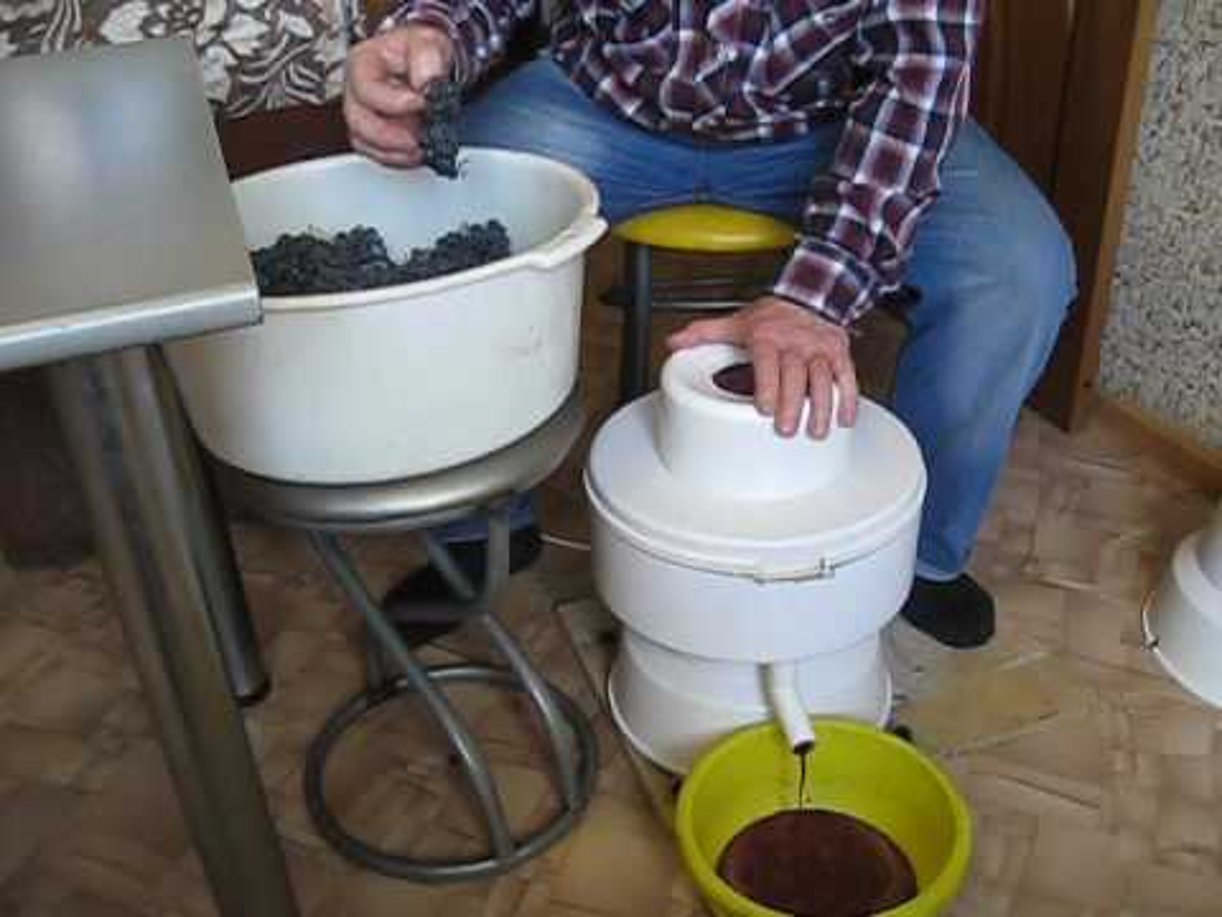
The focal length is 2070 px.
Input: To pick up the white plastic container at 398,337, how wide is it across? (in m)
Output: Approximately 0.4 m.
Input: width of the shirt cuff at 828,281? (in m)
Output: Just about 0.1 m.
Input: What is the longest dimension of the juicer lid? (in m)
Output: About 0.3 m.
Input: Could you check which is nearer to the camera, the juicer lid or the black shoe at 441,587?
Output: I'd say the juicer lid.
